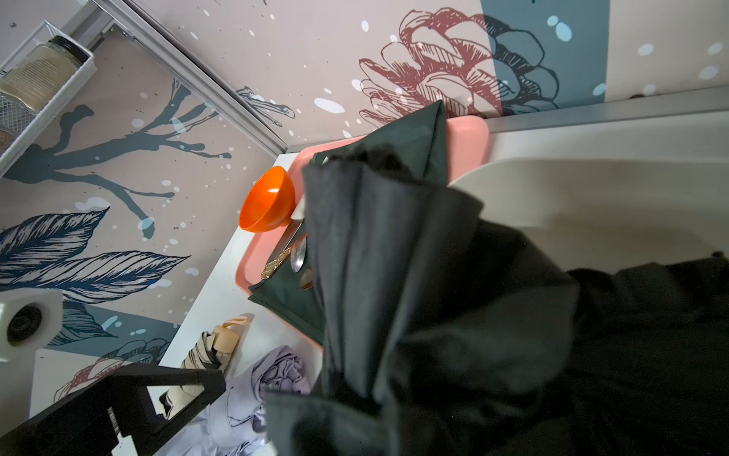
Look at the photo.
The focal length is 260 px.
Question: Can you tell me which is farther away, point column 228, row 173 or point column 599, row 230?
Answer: point column 228, row 173

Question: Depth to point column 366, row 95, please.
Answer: roughly 38.9 centimeters

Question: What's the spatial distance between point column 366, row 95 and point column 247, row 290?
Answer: roughly 34.0 centimeters

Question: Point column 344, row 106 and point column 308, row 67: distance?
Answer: roughly 7.7 centimeters

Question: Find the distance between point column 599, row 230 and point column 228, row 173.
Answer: roughly 67.5 centimeters

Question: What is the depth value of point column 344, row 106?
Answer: roughly 43.3 centimeters

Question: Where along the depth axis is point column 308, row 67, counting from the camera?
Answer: roughly 40.1 centimeters

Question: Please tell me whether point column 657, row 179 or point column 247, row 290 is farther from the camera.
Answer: point column 247, row 290

